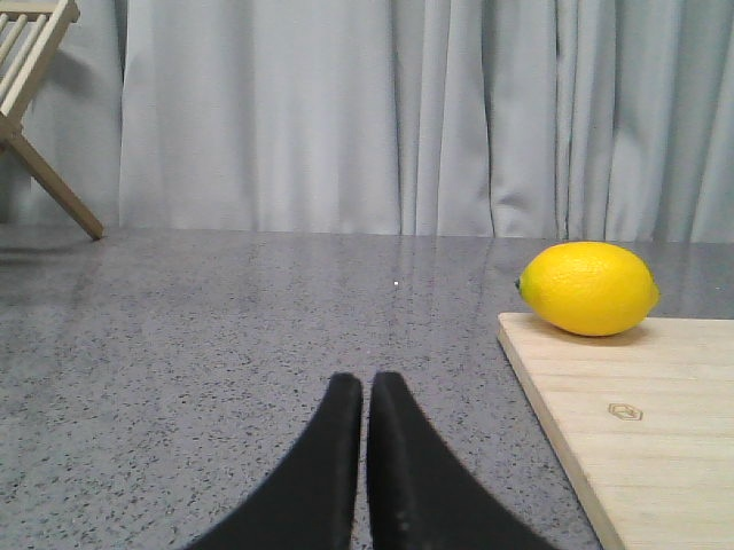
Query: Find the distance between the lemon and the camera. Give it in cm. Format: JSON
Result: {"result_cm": 37}
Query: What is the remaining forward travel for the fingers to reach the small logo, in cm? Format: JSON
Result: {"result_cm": 15}
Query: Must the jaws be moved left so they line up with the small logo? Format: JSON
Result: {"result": false}
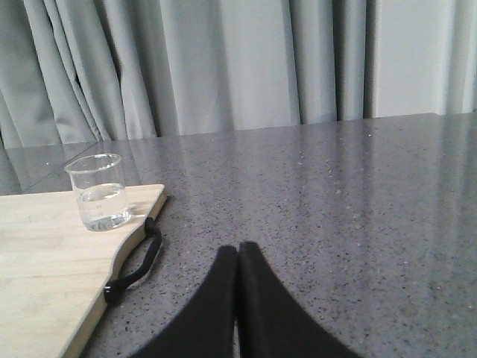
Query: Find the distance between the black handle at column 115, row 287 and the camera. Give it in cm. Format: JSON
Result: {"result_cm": 26}
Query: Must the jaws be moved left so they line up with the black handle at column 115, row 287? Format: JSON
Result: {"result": true}
